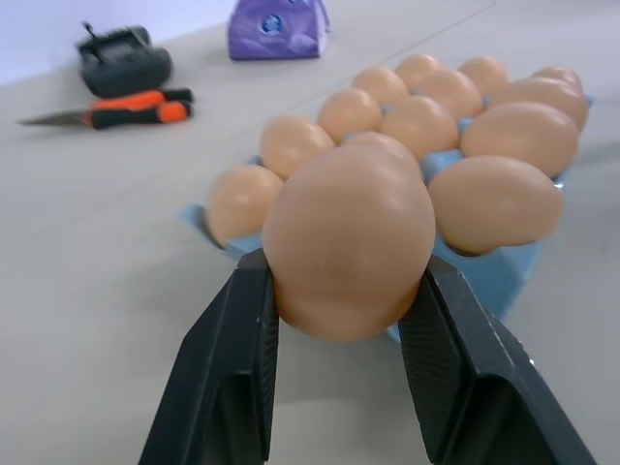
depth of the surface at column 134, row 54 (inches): 17
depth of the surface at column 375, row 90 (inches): 10
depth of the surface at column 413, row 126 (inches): 8
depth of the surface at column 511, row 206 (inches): 6
